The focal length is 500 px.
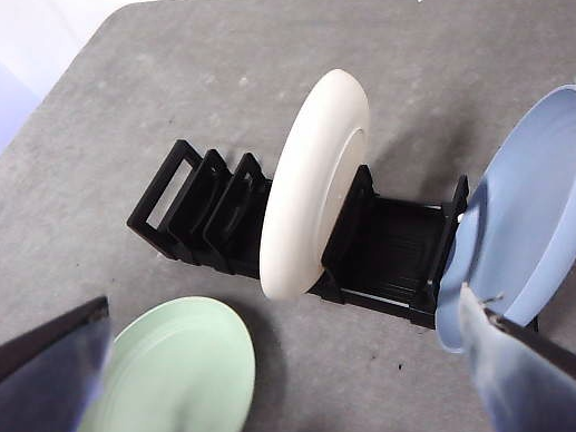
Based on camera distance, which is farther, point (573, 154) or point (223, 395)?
point (223, 395)

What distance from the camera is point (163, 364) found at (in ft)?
1.703

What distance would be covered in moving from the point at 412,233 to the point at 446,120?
0.477 ft

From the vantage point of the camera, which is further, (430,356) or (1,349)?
(430,356)

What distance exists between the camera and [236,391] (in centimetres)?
46.3

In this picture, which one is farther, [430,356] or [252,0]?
[252,0]

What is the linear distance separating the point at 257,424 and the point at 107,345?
1.181ft

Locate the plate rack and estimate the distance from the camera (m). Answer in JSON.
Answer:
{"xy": [393, 249], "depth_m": 0.485}

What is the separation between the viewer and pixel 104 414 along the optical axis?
506 mm

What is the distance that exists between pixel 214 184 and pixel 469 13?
1.241 ft

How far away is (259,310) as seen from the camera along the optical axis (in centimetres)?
51.4

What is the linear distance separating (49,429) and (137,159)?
661mm

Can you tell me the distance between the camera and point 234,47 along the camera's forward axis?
0.786m

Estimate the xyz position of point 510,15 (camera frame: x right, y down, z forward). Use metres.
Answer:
(0.262, -0.237, 0.592)

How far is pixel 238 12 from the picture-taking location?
83.5cm

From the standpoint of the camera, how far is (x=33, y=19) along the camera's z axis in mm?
1187

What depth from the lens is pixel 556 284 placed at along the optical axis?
0.896ft

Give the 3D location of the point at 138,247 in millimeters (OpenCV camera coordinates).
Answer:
(-187, 40, 630)

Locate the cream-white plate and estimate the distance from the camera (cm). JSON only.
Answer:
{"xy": [315, 185], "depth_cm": 34.3}
